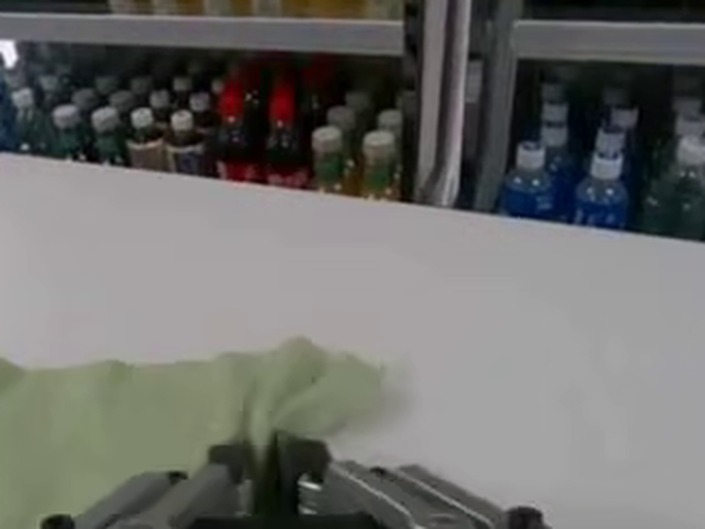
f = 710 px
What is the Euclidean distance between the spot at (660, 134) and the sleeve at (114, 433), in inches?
32.8 inches
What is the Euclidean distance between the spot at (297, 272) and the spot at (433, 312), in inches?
2.4 inches
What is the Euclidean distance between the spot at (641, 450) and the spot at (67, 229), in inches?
10.4 inches
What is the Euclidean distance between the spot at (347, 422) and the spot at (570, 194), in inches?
28.4 inches
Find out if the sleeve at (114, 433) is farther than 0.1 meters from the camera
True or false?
true
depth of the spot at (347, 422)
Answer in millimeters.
233 millimeters
